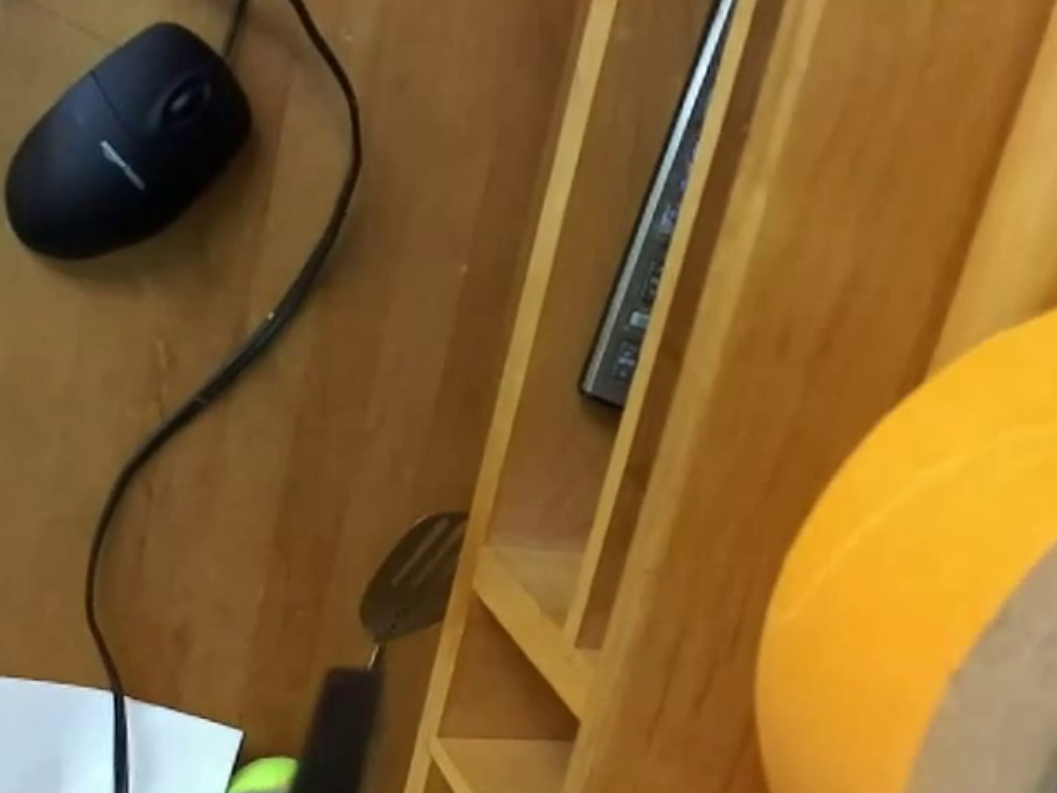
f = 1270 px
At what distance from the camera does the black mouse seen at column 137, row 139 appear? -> 19.2 in
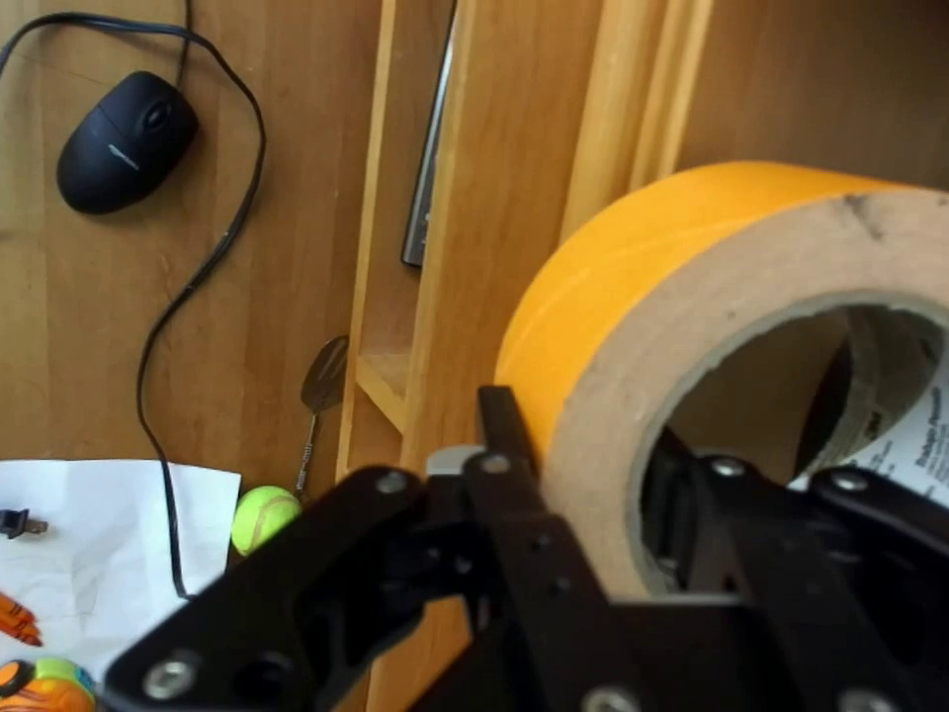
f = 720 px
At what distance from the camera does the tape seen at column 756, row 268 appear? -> 4.9 in
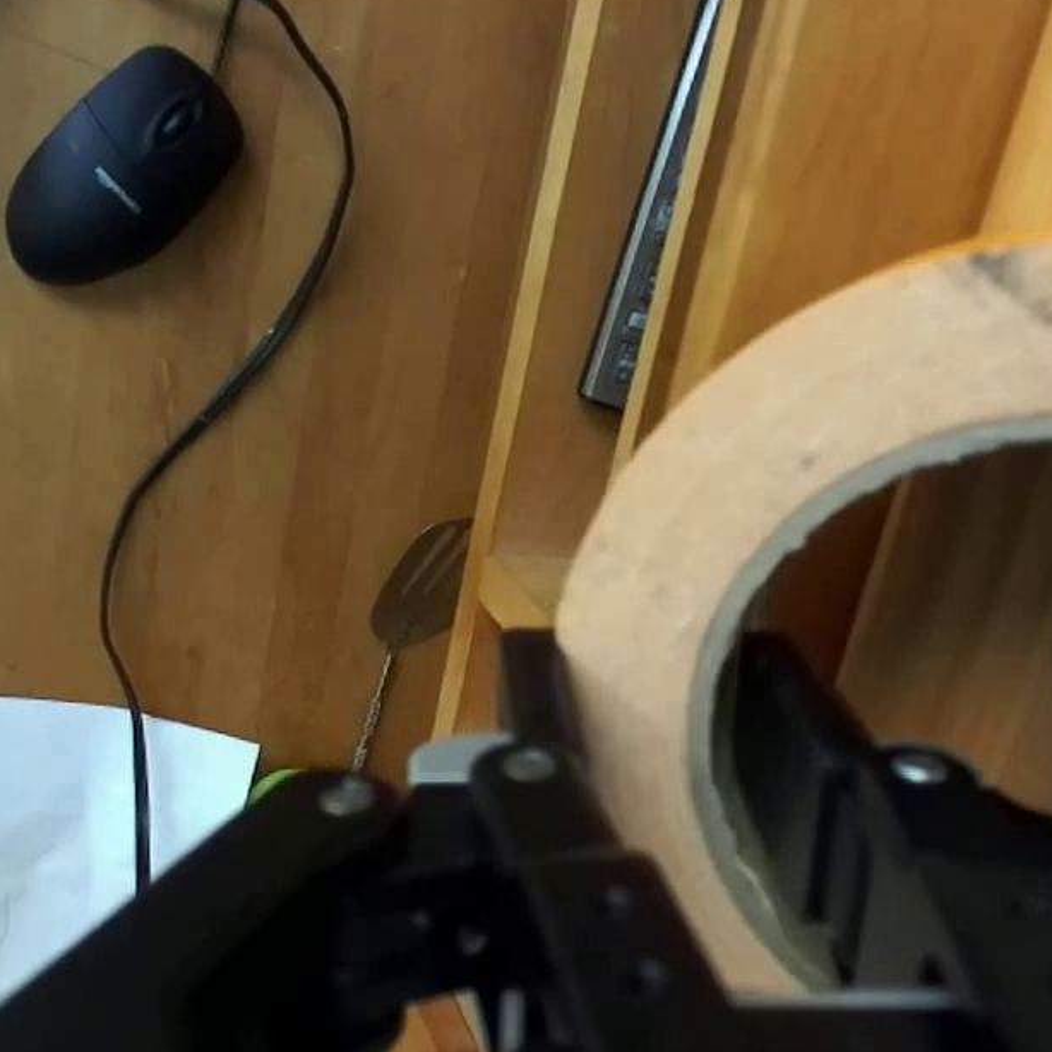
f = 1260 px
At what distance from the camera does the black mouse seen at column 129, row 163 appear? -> 19.2 in
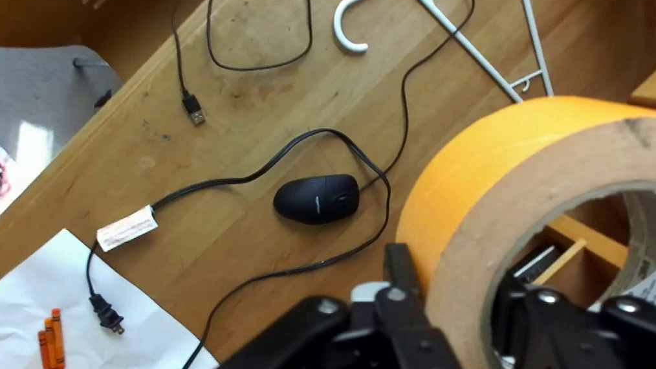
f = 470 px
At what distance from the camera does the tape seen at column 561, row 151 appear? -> 4.9 in
